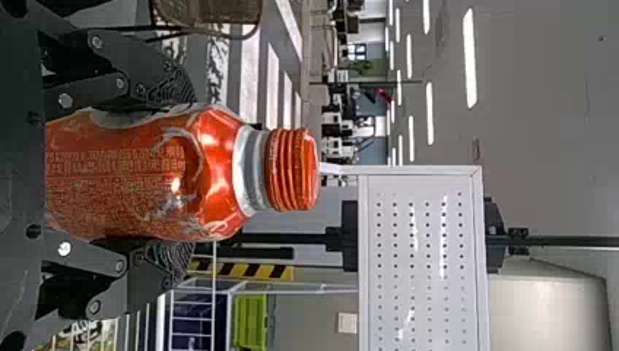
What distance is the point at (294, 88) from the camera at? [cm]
595.3 cm from the camera.
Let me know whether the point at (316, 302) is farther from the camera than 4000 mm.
no
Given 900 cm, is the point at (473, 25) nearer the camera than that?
yes
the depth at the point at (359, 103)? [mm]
8621 mm from the camera.
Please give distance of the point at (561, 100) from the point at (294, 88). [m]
My estimate is 4.343 m.
